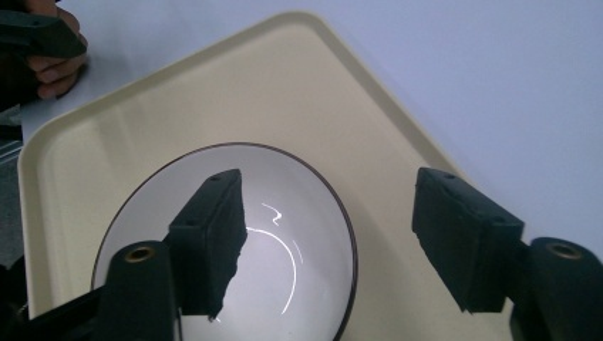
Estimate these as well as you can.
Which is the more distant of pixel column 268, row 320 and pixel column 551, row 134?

Pixel column 551, row 134

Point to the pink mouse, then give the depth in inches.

No pink mouse in view

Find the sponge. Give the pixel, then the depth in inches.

Not in this picture

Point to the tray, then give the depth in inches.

column 214, row 85, 10.2 inches

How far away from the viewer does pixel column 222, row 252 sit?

Approx. 3.0 inches

